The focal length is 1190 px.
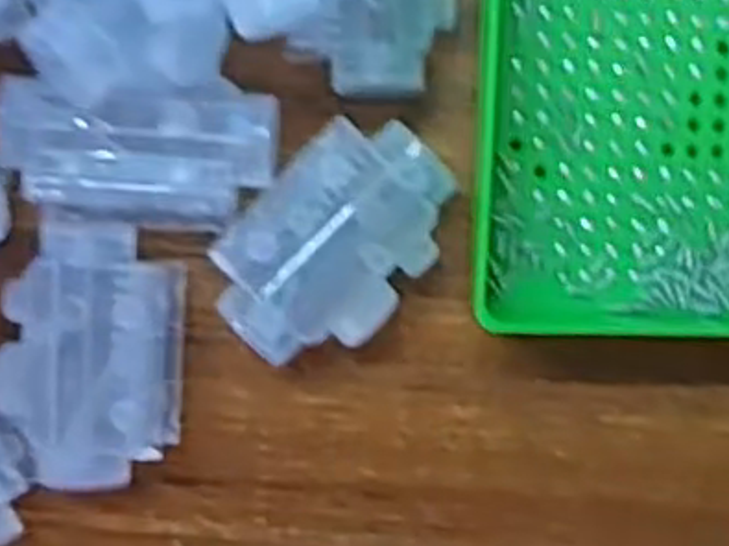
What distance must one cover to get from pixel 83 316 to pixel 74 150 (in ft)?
0.139

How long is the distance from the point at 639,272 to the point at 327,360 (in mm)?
91

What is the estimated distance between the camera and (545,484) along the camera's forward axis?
0.344 meters

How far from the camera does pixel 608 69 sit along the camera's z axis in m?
0.326

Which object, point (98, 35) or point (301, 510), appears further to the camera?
point (301, 510)

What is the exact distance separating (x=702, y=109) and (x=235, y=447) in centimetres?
16.2

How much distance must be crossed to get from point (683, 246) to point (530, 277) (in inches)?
1.73

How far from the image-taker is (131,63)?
29.7 cm

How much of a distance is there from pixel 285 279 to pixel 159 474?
72mm

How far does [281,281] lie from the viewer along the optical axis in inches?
12.39

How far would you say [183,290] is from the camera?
1.089ft

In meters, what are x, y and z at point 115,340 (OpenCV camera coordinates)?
(-0.065, 0.018, 0.315)

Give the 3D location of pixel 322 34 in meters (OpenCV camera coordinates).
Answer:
(-0.011, -0.062, 0.316)

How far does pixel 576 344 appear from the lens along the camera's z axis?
341 mm

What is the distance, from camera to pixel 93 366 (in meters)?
0.315

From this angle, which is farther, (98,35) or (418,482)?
(418,482)

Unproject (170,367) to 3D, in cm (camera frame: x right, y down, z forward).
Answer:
(-5.3, 2.6, 33.0)

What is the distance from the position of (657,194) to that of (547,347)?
0.177 feet

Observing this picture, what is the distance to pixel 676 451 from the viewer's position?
1.123 feet

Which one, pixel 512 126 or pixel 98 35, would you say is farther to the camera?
pixel 512 126

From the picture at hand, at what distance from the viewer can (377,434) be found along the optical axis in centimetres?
34.2
